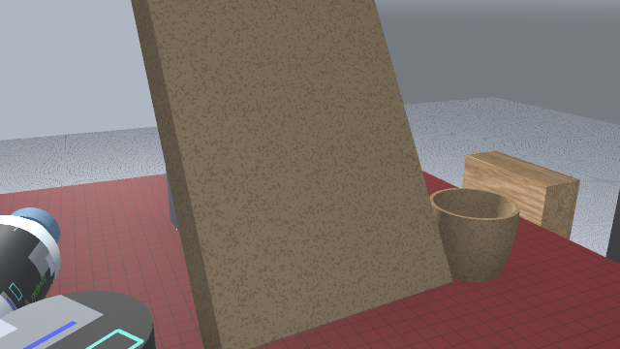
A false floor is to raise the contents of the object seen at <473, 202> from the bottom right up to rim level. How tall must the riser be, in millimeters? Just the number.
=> 38
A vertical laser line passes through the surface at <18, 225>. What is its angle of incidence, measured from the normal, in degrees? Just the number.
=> 25
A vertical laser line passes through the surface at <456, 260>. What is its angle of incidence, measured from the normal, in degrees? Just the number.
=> 79
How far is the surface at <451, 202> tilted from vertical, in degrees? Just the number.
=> 2
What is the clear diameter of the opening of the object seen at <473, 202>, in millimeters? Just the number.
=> 47
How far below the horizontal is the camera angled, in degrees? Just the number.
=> 18
